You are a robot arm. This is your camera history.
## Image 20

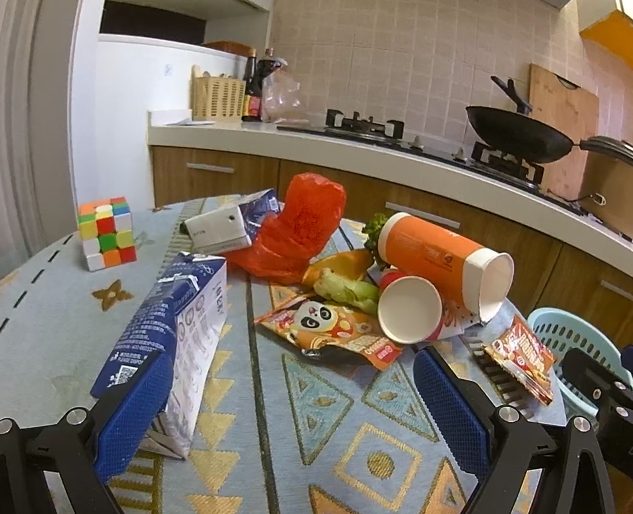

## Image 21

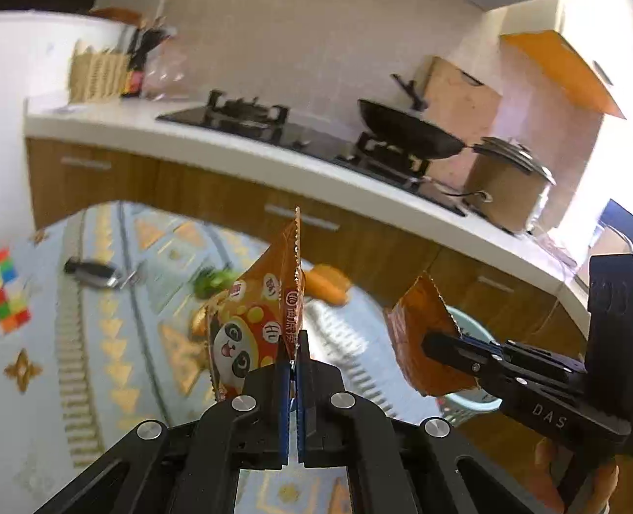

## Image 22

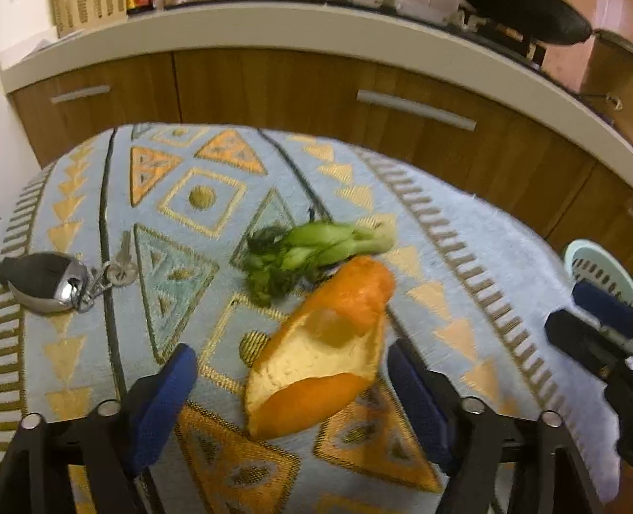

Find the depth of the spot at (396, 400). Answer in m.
about 0.119 m

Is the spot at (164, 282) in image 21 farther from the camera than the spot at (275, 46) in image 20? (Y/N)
N

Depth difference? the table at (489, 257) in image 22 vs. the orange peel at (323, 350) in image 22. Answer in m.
about 0.083 m

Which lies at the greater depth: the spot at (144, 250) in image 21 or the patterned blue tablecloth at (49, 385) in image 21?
the spot at (144, 250) in image 21

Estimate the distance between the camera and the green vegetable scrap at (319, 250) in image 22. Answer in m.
about 0.141 m

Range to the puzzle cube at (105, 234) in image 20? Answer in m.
about 0.236 m

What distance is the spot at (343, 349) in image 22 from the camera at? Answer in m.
about 0.107 m

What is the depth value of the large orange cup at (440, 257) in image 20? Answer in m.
about 0.210 m

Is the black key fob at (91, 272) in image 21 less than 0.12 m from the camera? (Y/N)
N

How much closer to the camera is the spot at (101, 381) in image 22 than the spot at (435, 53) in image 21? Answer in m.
0.741 m

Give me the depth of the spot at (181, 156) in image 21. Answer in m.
about 0.477 m

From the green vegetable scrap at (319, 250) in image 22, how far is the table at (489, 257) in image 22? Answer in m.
about 0.130 m

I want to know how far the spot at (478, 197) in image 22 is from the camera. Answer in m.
about 0.380 m

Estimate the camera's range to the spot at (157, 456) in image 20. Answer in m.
about 0.120 m

